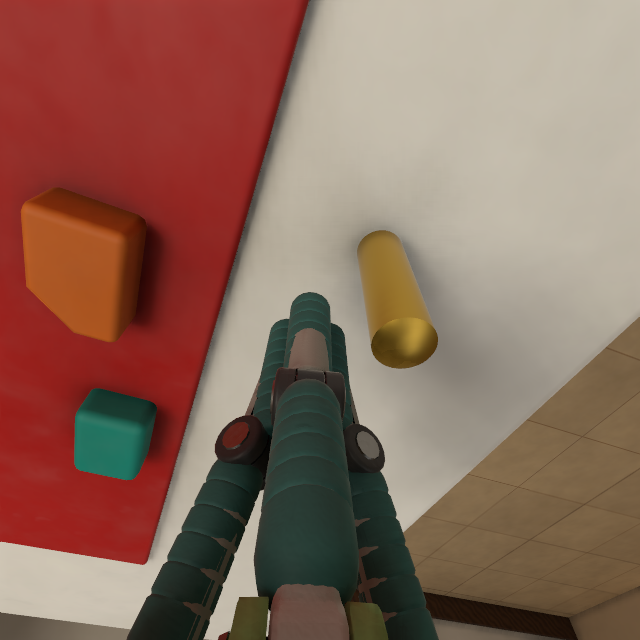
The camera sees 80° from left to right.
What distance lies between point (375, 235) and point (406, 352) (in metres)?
0.071

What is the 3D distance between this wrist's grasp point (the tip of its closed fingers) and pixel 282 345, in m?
0.011

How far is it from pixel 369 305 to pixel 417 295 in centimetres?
1.7

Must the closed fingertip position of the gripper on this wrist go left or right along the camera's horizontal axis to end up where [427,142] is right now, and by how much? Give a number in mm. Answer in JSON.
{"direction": "right", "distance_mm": 48}

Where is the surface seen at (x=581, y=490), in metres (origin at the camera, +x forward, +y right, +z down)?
(1.601, 1.104, 0.720)

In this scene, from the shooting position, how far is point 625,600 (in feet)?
7.264

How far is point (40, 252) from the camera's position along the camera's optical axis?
152 millimetres

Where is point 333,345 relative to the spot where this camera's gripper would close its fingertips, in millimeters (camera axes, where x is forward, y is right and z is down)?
(-4, 9, 1)

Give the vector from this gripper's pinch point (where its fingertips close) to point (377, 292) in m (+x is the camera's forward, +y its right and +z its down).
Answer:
(0.007, 0.025, -0.018)

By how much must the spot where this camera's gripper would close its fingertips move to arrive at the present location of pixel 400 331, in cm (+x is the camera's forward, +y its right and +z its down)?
(-1.0, 3.0, -0.4)

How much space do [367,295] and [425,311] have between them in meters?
0.025

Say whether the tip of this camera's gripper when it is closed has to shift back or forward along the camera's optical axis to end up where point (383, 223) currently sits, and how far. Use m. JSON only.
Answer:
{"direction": "forward", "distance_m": 0.044}

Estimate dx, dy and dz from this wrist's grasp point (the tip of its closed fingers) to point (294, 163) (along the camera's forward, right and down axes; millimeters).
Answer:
(29, -6, -74)

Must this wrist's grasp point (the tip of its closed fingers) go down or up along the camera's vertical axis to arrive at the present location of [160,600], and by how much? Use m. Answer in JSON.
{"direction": "down", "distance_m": 0.047}

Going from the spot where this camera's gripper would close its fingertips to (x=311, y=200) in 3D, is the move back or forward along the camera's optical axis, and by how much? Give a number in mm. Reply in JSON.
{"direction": "forward", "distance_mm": 38}

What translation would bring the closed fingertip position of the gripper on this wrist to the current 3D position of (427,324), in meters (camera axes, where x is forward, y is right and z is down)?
(-0.010, 0.039, -0.006)

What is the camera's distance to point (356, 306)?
20.2 cm

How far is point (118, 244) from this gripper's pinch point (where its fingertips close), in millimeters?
87

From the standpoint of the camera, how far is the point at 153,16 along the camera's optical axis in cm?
12.5

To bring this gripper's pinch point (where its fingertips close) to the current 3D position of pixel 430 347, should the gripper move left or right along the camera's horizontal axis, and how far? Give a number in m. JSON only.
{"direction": "right", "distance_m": 0.041}
